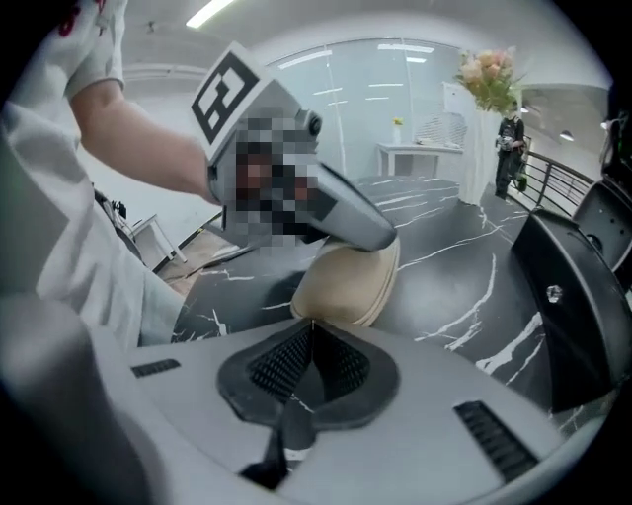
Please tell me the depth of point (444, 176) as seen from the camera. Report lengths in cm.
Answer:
Approximately 179.3 cm.
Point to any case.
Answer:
(346, 280)
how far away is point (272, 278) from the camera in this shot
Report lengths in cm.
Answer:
Depth: 20.2 cm.
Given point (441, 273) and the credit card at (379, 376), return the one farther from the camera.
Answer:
This photo doesn't show any credit card.
